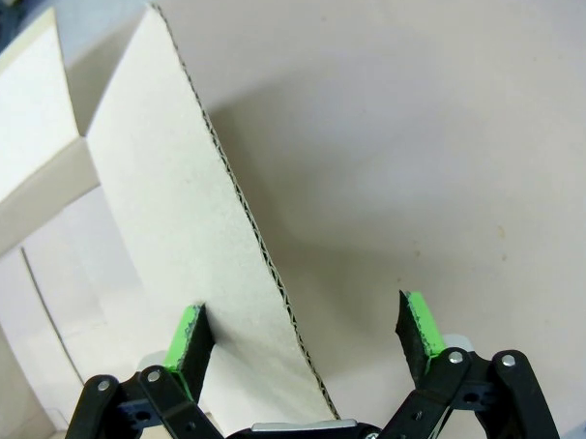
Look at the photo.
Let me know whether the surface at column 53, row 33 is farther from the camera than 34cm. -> Nope
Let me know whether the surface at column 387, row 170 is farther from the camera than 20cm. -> Yep
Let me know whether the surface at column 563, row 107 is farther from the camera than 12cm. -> Yep
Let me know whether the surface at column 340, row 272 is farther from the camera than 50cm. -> Nope
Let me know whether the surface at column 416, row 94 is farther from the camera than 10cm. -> Yep
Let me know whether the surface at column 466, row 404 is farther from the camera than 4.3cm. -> Yep
